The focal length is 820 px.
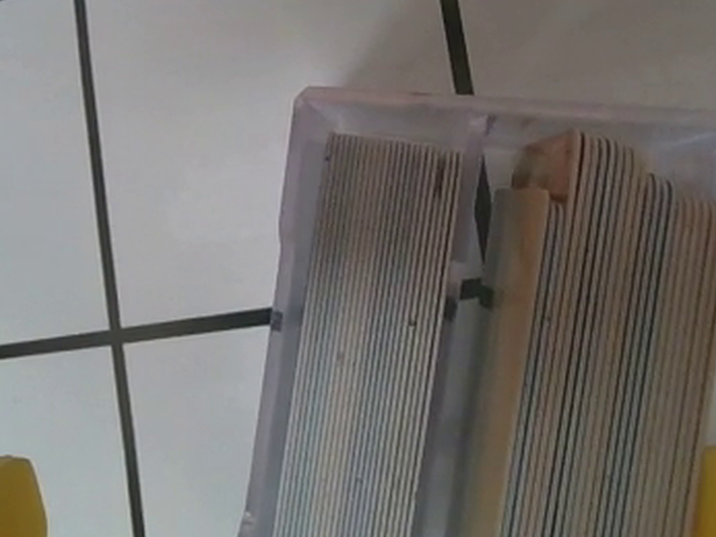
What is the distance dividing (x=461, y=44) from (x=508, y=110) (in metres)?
0.02

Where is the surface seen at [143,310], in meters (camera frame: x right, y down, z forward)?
(-0.054, 0.010, 0.205)

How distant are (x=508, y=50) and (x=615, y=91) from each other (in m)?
0.02

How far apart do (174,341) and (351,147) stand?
4.03 inches

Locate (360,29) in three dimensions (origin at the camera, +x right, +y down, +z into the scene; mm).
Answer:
(0, -53, 178)

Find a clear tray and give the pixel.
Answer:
(506, 110)

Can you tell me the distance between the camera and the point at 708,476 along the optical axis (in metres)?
0.09

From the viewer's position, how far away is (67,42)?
212mm

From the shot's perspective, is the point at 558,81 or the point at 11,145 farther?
the point at 11,145

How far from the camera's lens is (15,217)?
222 millimetres

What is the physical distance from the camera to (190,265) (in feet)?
0.65

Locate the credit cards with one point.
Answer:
(374, 393)

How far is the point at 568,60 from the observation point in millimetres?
159

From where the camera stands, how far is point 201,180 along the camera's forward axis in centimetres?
19.6

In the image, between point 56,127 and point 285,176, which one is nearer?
point 285,176

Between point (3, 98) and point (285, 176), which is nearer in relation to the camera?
point (285, 176)

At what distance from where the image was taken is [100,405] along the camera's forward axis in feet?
0.69

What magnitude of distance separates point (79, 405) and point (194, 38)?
0.326 feet

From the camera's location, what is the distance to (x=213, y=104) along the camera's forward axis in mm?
194
